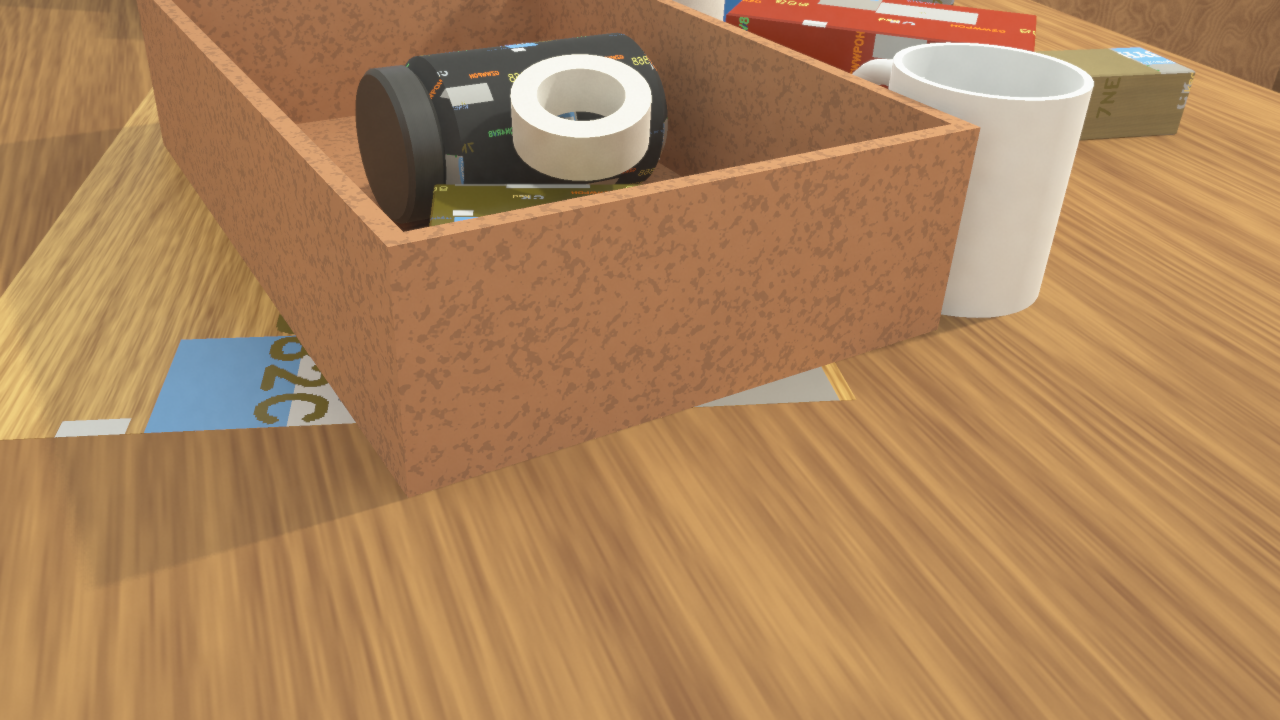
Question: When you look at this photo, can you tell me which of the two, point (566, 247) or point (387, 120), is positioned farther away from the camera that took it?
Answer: Point (387, 120)

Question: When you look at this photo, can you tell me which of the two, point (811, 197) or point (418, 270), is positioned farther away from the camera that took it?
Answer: Point (811, 197)

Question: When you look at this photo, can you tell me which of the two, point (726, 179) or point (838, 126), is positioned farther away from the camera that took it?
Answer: Point (838, 126)

